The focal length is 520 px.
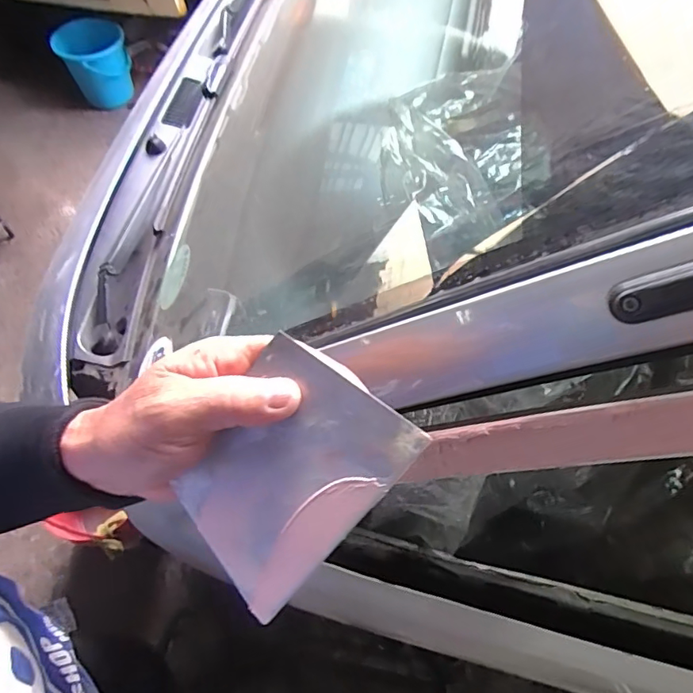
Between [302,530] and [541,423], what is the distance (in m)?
0.13

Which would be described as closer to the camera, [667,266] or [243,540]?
[667,266]

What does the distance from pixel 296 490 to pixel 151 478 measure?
6.9cm

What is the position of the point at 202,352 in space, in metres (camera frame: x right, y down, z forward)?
(-0.069, 0.003, 0.249)

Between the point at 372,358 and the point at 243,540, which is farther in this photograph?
the point at 372,358

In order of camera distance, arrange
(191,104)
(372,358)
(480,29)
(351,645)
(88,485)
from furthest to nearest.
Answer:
(351,645) → (480,29) → (191,104) → (372,358) → (88,485)

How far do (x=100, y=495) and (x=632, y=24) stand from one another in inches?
88.90

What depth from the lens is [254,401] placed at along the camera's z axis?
23.2cm

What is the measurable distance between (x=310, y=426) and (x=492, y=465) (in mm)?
117

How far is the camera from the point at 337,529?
0.780 feet

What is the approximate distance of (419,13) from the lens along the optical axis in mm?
1142

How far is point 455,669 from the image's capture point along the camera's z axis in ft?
5.18

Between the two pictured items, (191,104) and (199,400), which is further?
(191,104)

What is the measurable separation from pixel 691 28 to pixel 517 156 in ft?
6.14

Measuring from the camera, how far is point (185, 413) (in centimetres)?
22.9

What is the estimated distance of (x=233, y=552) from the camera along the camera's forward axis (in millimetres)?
252

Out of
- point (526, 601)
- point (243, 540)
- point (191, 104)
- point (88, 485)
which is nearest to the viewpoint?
point (243, 540)

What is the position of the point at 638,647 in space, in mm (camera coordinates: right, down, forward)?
(274, 282, 484)

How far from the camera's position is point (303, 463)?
242 millimetres

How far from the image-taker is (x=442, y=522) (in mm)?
570

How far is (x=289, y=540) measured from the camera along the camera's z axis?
24.3 centimetres

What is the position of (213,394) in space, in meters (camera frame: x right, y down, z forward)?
(-0.060, 0.022, 0.232)

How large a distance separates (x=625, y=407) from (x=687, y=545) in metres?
0.53
